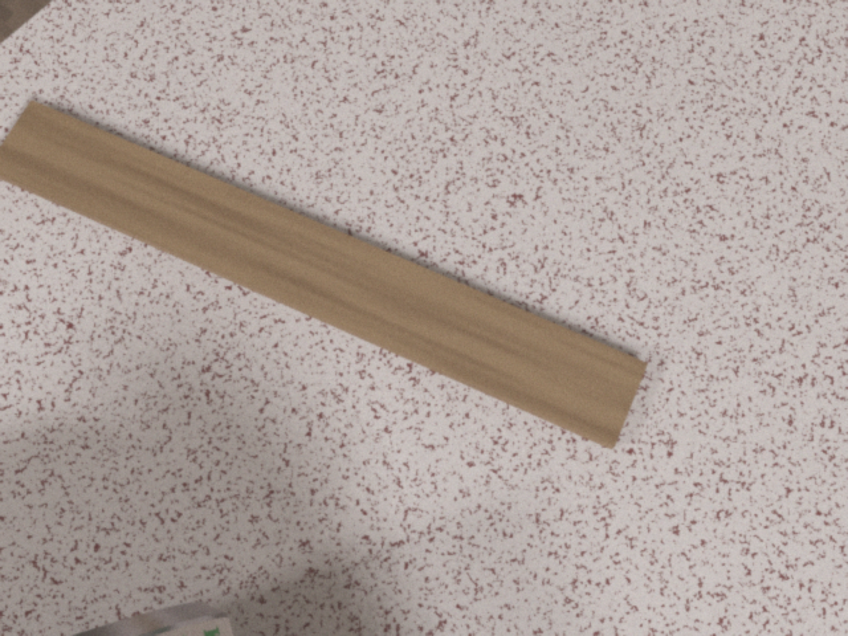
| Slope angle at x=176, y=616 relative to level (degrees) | 70 |
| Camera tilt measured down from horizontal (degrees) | 72 |
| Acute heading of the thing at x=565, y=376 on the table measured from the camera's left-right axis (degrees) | 25 |
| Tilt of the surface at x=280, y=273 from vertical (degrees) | 90 |
